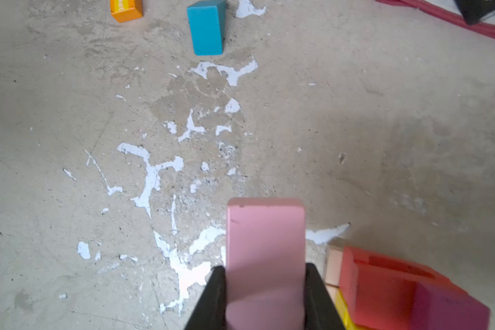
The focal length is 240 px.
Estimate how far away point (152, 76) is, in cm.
24.3
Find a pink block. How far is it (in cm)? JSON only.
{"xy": [265, 263], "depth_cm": 8.2}
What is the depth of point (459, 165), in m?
0.196
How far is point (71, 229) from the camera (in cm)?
22.9
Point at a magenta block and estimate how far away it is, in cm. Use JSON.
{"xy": [448, 318], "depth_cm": 11.9}
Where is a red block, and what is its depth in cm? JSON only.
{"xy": [379, 280], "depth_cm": 13.8}
